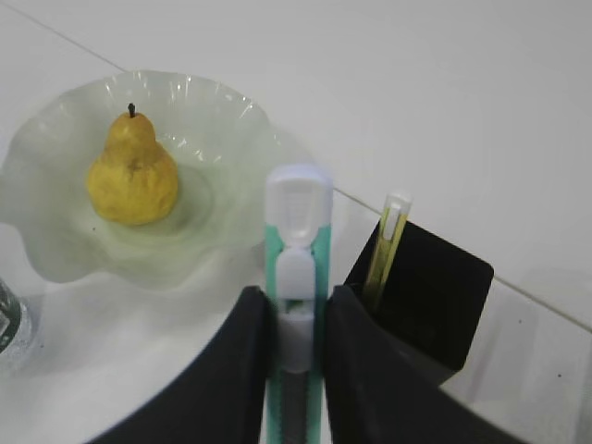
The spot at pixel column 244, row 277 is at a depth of 14.5 inches.
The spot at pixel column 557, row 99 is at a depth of 21.3 inches.
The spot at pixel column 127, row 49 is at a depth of 20.6 inches.
